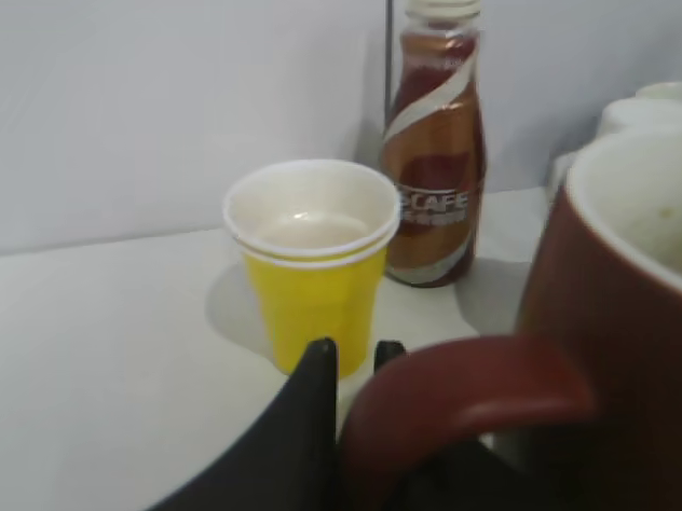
> How much distance separates the camera from the red handle seen at [472, 389]?
[1] 7.0 centimetres [2] 11.4 centimetres
1
> Which is the more distant of the yellow paper cup seen at [312, 266] and the surface at [572, 111]?
[1] the surface at [572, 111] [2] the yellow paper cup seen at [312, 266]
1
> Estimate how far from the lens the surface at [490, 258] is.
[1] 32.5 centimetres [2] 68.7 centimetres
1
> From where the camera stands, is the surface at [5, 263] or the surface at [147, 487] closer?
[1] the surface at [5, 263] [2] the surface at [147, 487]
2
